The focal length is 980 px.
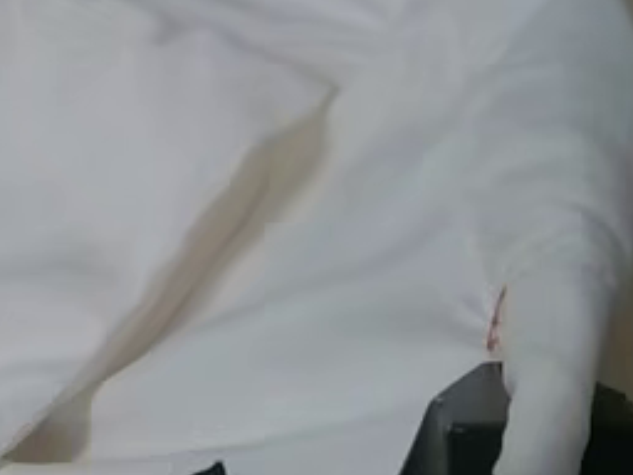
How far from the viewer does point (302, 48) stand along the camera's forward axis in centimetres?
19.5

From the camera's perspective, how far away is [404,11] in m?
0.183

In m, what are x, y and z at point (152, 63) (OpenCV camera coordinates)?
(-0.032, -0.034, 0.201)

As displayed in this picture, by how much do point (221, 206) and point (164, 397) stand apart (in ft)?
0.126

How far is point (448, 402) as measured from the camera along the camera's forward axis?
7.3cm

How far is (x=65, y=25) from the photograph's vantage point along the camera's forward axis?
217mm

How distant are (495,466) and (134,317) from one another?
11.4 cm

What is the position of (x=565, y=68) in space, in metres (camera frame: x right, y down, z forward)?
(0.029, -0.020, 0.115)

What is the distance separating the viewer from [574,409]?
2.73 inches

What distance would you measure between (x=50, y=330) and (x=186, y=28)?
0.068 m

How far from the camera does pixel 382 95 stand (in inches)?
6.92

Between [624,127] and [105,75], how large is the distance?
0.128 meters

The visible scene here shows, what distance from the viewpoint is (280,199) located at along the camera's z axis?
179mm

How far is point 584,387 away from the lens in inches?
2.82

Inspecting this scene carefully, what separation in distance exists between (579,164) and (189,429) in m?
0.077

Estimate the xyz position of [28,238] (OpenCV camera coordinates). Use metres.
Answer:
(-0.055, 0.001, 0.195)

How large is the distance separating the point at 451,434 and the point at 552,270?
0.020 m

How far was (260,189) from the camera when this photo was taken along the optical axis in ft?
0.593
